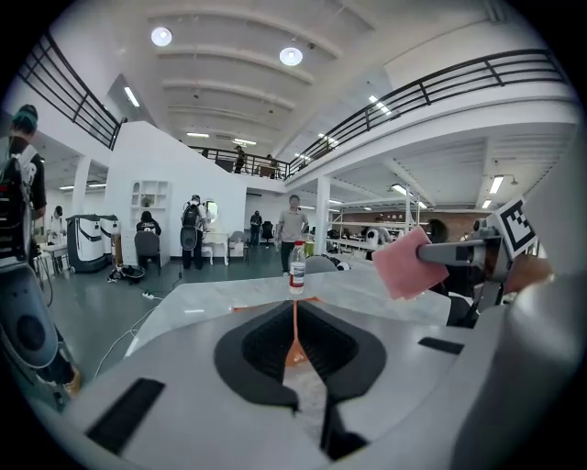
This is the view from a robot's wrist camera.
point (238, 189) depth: 335cm
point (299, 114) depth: 444cm
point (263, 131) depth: 603cm
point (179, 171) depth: 256cm
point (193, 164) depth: 269cm
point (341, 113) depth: 409cm
